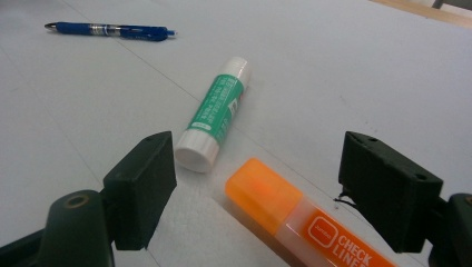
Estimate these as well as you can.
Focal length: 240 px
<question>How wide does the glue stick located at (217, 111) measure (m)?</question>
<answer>Approximately 0.023m.</answer>
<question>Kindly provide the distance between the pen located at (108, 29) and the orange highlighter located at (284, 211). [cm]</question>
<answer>Approximately 26.3cm.</answer>
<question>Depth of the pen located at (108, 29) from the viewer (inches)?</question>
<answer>Approximately 10.3in.</answer>
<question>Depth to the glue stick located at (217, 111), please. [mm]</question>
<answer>Approximately 157mm.</answer>
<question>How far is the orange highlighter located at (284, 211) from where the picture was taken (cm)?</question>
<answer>Approximately 12.1cm.</answer>
